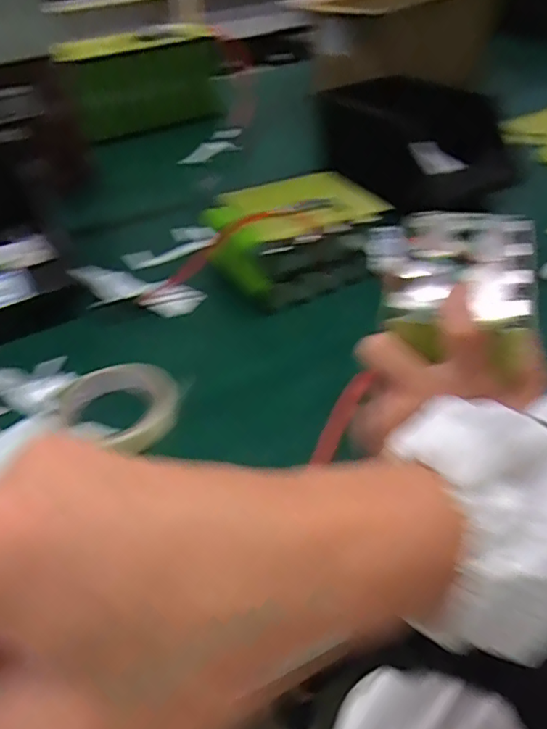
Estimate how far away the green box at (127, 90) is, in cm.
100.6
